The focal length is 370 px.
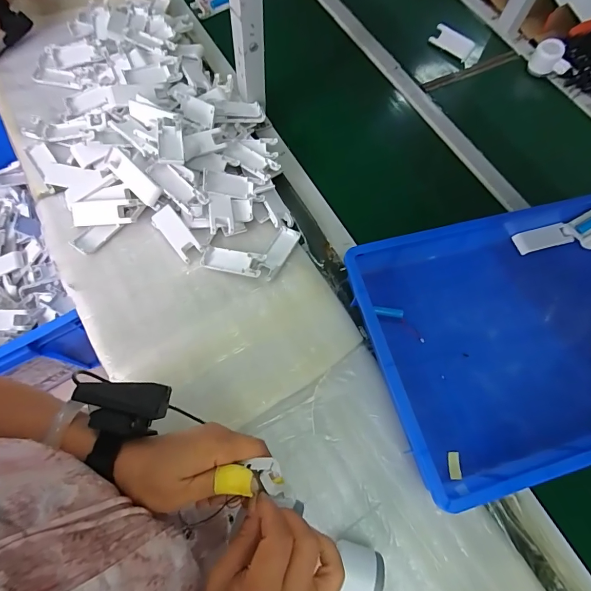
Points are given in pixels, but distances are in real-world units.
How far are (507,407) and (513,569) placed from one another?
203 millimetres

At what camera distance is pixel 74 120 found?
26.04 inches

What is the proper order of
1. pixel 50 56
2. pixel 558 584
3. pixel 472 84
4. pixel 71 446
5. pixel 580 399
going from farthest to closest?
pixel 472 84 → pixel 50 56 → pixel 580 399 → pixel 558 584 → pixel 71 446

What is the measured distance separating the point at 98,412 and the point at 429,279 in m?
0.51

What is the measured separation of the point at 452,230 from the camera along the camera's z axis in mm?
580

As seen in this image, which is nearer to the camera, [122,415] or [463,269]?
[122,415]

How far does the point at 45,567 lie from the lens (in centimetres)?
20.5

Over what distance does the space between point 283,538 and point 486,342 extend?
18.39 inches

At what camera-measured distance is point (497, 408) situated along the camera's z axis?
549mm

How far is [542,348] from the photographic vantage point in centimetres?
58.7

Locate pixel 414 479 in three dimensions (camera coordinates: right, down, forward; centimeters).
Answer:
(16.3, 25.3, 50.4)

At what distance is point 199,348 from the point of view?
54.6 cm

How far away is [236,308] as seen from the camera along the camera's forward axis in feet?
1.89

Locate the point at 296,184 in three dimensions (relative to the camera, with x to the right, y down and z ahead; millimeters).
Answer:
(1, -210, 697)

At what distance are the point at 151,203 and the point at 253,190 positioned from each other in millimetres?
168

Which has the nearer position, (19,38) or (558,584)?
(558,584)

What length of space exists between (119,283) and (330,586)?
494mm

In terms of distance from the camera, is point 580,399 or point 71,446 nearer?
point 71,446

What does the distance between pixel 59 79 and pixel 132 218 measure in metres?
0.38

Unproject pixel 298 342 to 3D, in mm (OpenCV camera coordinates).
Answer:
(5, 72, 560)

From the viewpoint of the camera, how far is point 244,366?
1.789 feet

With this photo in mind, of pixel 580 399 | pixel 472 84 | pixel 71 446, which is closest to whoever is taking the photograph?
pixel 71 446

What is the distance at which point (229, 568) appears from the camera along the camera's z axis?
0.859ft
